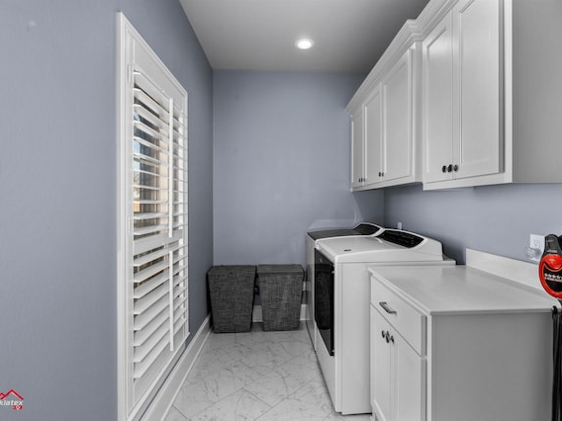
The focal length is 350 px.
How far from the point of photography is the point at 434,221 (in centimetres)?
254

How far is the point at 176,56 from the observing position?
2398 mm

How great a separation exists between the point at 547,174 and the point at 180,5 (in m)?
2.47

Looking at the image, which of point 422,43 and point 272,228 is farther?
point 272,228

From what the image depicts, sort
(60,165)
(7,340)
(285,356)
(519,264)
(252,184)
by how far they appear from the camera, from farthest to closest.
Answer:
(252,184) → (285,356) → (519,264) → (60,165) → (7,340)

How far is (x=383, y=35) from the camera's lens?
2949mm

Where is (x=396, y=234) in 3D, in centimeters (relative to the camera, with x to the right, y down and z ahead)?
(87, 18, 265)

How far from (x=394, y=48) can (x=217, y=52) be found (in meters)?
1.78

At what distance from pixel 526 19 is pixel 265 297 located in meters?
2.90

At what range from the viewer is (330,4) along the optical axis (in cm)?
251

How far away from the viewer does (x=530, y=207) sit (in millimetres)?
1568

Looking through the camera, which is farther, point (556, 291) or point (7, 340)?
point (556, 291)

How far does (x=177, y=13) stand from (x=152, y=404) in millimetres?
2457

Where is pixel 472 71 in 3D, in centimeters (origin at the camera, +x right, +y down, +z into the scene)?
(82, -59, 148)

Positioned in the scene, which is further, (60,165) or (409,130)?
(409,130)

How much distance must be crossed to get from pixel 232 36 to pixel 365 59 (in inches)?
52.9

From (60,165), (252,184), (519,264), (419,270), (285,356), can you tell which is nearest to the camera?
(60,165)

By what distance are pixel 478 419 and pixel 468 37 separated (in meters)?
1.54

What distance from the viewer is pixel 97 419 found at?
137 cm

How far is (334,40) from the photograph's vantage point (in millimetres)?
3050

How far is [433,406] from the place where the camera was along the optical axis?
1.26m

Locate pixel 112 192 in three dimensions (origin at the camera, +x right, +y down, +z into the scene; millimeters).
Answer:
(-701, -76, 1485)

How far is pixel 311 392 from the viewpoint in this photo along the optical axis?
2392 millimetres
